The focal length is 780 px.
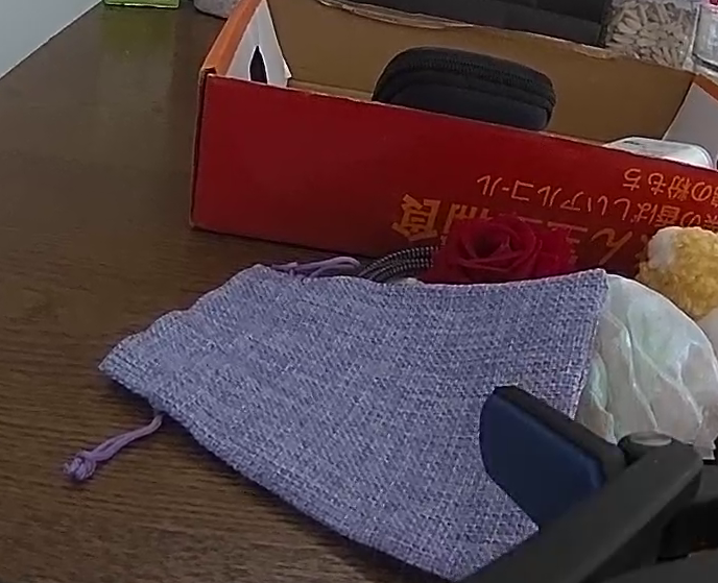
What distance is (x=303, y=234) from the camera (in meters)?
0.332

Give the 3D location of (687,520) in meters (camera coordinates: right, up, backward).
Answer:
(0.044, -0.031, -0.094)

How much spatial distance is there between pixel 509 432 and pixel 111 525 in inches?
4.56

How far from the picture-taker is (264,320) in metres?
0.269

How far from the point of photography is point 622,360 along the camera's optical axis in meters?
0.216

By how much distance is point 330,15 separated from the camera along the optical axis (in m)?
0.498

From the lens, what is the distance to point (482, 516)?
0.668 ft

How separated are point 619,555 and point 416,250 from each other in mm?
252

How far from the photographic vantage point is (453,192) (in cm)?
32.1

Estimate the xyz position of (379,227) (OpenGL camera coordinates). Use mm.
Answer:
(9, 27, -331)

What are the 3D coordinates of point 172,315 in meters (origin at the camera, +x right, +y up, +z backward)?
(-0.063, -0.009, -0.260)

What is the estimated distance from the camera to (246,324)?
266 mm

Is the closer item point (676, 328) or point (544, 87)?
point (676, 328)

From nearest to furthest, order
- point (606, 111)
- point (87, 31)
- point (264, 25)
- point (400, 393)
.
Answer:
point (400, 393)
point (264, 25)
point (606, 111)
point (87, 31)

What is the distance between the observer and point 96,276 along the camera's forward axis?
0.952 ft

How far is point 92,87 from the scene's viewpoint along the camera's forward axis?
1.542ft

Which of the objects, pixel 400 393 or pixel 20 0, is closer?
pixel 400 393

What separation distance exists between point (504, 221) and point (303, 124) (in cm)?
8.8

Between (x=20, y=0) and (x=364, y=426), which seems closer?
(x=364, y=426)

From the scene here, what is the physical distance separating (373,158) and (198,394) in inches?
5.06

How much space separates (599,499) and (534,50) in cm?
47.2

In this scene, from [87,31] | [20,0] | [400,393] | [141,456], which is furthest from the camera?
[20,0]

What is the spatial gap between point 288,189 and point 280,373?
9.7cm
